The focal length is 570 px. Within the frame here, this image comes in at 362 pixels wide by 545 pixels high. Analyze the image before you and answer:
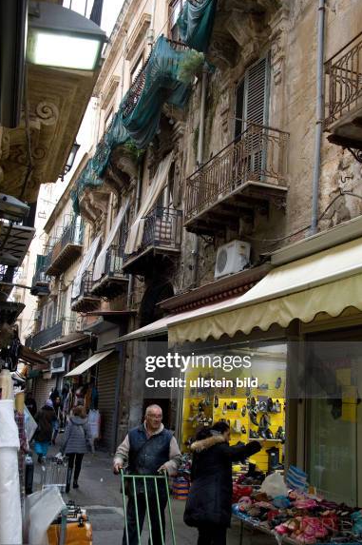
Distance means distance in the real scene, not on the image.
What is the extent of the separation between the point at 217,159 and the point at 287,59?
2258 millimetres

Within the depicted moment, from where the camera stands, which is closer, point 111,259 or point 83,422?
point 83,422

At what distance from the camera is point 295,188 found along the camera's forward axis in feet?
31.7

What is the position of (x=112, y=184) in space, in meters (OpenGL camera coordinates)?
(-2.52, 3.26, -20.90)

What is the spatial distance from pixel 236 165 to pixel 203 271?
324 centimetres

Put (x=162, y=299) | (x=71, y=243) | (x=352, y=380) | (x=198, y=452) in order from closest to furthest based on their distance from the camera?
(x=198, y=452)
(x=352, y=380)
(x=162, y=299)
(x=71, y=243)

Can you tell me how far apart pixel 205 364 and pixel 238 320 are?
197 inches

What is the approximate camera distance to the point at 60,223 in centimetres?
3729

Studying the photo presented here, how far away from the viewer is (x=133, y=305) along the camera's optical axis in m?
17.4

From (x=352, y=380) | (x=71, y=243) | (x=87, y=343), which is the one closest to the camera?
(x=352, y=380)

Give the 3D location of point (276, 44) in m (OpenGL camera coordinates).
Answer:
(1.81, 4.35, -10.81)

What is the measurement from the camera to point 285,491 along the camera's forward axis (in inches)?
257

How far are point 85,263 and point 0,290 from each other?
7.24 m

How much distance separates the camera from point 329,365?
25.6 ft

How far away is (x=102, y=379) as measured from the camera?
20924 mm

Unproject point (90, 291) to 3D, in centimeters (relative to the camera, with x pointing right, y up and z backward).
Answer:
(-323, -68, -2029)

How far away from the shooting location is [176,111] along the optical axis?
15.5 m

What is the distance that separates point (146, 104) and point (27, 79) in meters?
10.4

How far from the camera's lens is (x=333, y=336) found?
7.59 m

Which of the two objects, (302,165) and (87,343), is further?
(87,343)

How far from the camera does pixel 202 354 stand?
11.1m

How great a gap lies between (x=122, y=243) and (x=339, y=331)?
1233 cm

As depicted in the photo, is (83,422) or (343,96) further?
(83,422)
